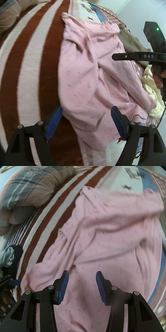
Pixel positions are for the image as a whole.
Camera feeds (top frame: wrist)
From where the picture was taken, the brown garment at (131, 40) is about 35.8 centimetres away.
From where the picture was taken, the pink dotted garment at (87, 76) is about 19.8 centimetres away.
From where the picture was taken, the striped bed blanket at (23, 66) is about 16.5 centimetres away.
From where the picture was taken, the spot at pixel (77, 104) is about 15.7 centimetres away.
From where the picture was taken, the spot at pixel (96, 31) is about 25.6 centimetres away.
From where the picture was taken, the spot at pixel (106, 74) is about 23.2 centimetres away.
